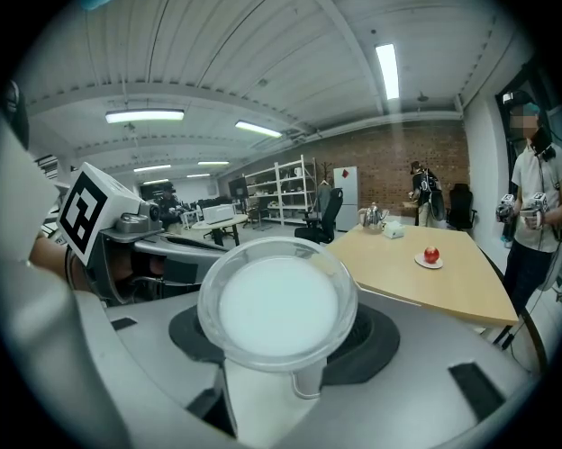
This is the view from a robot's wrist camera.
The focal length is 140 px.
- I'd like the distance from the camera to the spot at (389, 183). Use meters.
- 2.5 m.
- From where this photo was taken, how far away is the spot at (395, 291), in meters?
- 0.4 m.
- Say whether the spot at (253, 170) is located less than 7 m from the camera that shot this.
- Yes.
